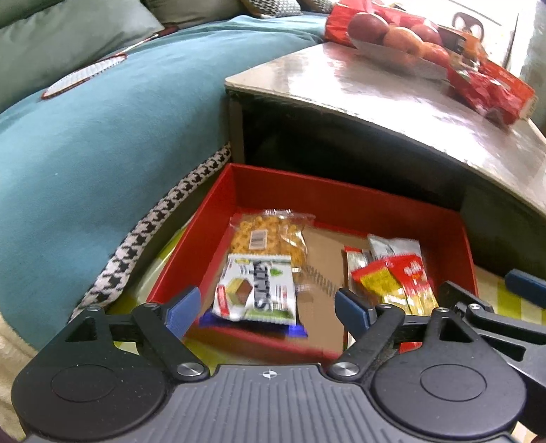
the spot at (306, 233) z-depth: 31.1 centimetres
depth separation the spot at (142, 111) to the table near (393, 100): 5.0 centimetres
